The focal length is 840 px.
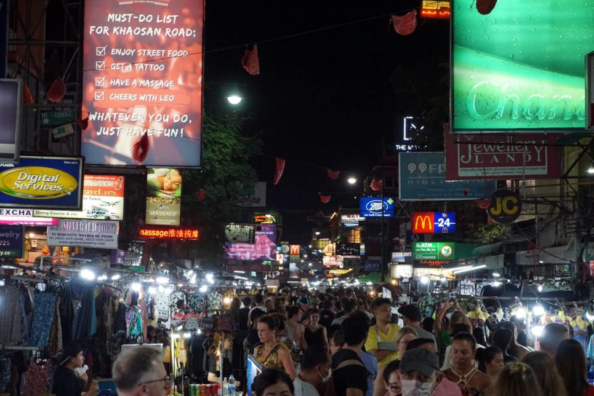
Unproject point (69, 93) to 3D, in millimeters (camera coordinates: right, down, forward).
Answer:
(-5662, -2594, 20775)

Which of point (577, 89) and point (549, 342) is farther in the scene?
point (577, 89)

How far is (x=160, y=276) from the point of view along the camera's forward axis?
20.2 meters

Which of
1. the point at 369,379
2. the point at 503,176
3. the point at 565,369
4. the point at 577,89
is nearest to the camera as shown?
the point at 565,369

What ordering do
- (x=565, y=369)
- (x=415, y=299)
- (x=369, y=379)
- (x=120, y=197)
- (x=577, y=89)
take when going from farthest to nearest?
(x=415, y=299) > (x=120, y=197) > (x=577, y=89) > (x=369, y=379) > (x=565, y=369)

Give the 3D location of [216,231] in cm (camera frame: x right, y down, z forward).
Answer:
(-347, 145, 3623)

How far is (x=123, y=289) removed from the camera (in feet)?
59.8

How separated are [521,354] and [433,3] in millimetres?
19826

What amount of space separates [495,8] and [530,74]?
3.84ft

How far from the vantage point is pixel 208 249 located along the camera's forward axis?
37072 mm

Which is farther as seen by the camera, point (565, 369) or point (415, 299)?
point (415, 299)

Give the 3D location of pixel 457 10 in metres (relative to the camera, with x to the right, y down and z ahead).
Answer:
(2.52, -2.95, 13.15)

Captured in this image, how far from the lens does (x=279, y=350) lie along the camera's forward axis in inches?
374

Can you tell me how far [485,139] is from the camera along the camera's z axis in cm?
1669

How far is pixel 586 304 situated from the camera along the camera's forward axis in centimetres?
1531

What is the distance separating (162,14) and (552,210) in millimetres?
11813

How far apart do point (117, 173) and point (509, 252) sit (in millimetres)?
13676

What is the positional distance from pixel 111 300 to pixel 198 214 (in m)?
15.6

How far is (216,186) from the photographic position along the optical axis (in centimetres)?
3242

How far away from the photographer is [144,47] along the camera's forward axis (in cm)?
1738

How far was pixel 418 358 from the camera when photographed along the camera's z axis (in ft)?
18.0

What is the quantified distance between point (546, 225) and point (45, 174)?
1227 centimetres

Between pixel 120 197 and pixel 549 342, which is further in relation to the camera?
pixel 120 197
